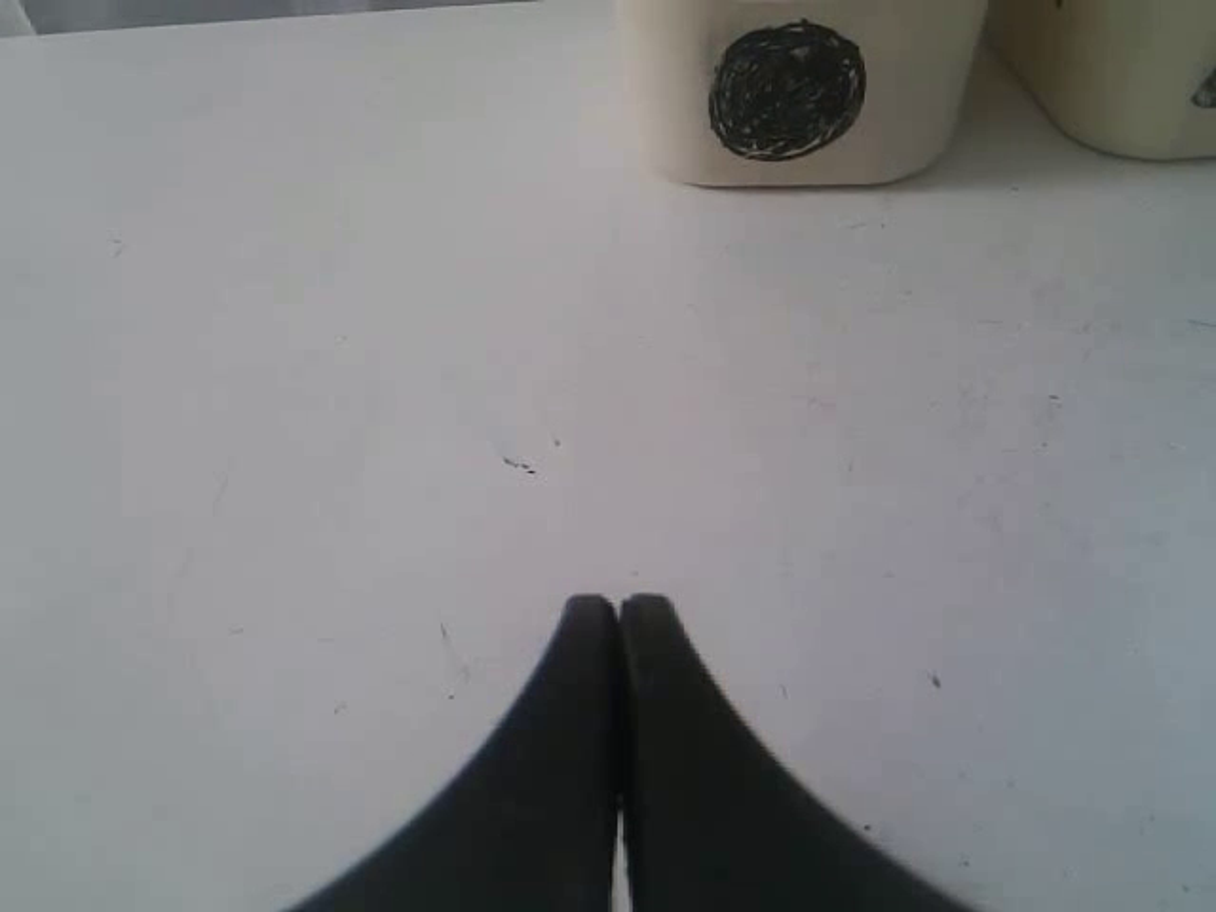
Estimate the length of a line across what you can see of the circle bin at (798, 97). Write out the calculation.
Actual size ≈ 15.1 cm
Edges: (631, 93), (962, 93)
Apparent size = 962 - 631 = 331 px
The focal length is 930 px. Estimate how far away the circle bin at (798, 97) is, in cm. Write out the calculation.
Depth = focal length * actual size / apparent size = 930 * 15.1 / 331 = 42.4 cm
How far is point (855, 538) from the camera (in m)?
0.29
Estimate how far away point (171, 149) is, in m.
0.54
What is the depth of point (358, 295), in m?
0.41
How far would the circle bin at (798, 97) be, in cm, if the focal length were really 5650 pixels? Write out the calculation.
Depth = focal length * actual size / apparent size = 5650 * 15.1 / 331 = 257.7 cm
